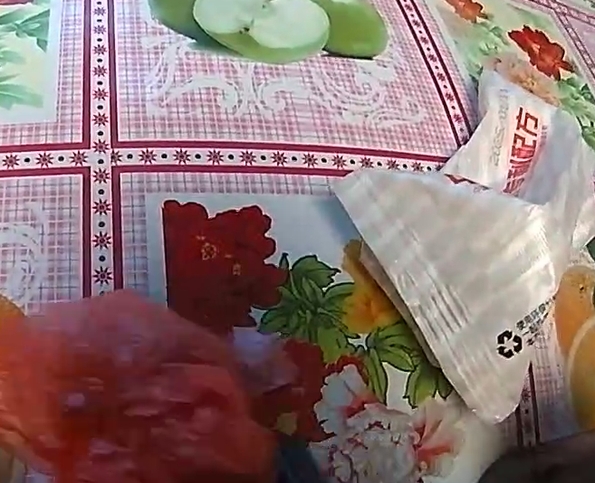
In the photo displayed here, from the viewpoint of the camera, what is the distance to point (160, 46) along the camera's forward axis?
16.8cm

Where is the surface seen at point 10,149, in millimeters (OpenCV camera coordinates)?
(-77, -27, 137)

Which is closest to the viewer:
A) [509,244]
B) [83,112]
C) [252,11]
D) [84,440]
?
[84,440]

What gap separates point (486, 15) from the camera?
240mm

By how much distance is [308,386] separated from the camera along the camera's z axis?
0.445 ft

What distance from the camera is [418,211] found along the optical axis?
139 millimetres

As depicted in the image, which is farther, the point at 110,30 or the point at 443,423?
the point at 110,30

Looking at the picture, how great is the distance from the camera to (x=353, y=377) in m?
0.141

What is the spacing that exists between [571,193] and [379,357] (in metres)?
0.069

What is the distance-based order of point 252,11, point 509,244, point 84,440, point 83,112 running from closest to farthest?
point 84,440 → point 509,244 → point 83,112 → point 252,11

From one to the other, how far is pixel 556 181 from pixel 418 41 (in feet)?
0.309

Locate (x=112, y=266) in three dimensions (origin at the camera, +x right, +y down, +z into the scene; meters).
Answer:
(-0.045, 0.006, 0.132)

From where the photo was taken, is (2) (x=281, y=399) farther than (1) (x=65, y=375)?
Yes

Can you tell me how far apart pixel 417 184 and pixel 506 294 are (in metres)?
0.035

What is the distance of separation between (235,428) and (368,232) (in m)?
0.060

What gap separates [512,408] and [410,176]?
63 mm

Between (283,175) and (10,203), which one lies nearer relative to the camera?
(10,203)

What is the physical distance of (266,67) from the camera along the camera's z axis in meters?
0.176

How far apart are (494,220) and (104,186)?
0.100 m

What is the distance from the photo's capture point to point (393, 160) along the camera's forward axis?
0.175m

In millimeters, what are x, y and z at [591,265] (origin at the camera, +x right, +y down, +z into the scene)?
(114, 5, 192)

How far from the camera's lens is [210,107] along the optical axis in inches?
6.39

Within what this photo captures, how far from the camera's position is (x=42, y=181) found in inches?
5.36
